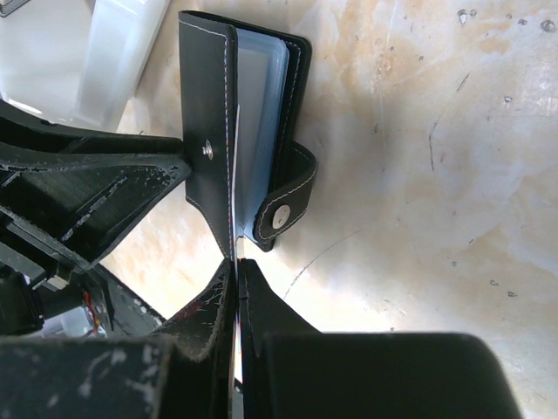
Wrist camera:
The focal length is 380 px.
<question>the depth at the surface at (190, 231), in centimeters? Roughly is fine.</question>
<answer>Somewhere near 26 cm.</answer>
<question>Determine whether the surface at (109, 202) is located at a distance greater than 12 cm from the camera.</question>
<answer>yes</answer>
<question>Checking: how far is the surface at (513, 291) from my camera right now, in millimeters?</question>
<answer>Close to 122 mm.</answer>
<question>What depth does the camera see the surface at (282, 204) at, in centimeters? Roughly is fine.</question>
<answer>Close to 15 cm.</answer>
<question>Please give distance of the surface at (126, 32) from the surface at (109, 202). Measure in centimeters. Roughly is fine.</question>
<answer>Just about 9 cm.</answer>
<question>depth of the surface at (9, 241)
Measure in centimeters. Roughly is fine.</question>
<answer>Its depth is about 18 cm.</answer>
